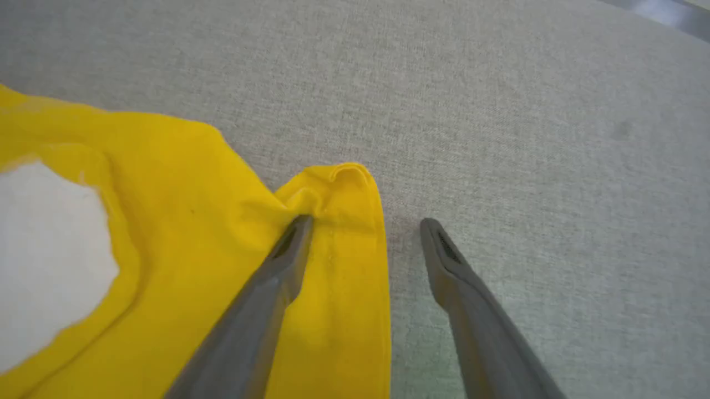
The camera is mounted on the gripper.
**Question:** Report the point-to-point distance between the surface at (465, 180) and the surface at (90, 185). (Unit: cm) Round it. Format: JSON
**Answer:** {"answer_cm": 14}

**Question:** Find out if the surface at (124, 171) is farther than 7cm from the camera
Format: JSON
**Answer:** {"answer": true}

**Question:** From this vantage point, how far off is the surface at (168, 306)? (Unit: cm) Round it. Format: JSON
**Answer:** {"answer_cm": 9}

**Question:** The surface at (90, 185) is how far from the camera? (Unit: cm) Round it. Format: JSON
**Answer:** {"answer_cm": 9}

**Question:** In this picture, how far from the camera is the surface at (441, 349)? (Unit: cm) Round it. Format: JSON
**Answer:** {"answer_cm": 9}

**Question:** What's the as-the-crow-flies distance from the surface at (69, 75) to the surface at (596, 134)? (Unit: cm) Round it. Format: JSON
**Answer:** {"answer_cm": 24}

**Question:** From where this photo was taken, how far away is the surface at (69, 75)? (Unit: cm) Round it. Format: JSON
**Answer:** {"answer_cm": 11}

**Question:** The surface at (465, 180) is how far from the camera? (Unit: cm) Round it. Format: JSON
**Answer:** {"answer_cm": 11}

